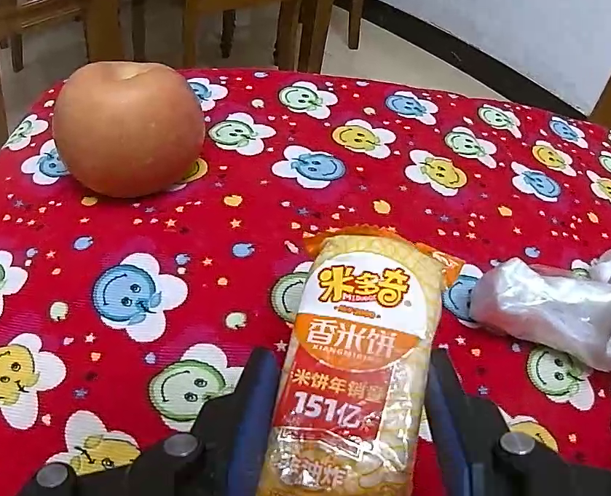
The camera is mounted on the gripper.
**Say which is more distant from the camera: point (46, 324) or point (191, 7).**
point (191, 7)

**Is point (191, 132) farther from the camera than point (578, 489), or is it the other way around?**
point (191, 132)

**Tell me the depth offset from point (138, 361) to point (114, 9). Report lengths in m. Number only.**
0.710

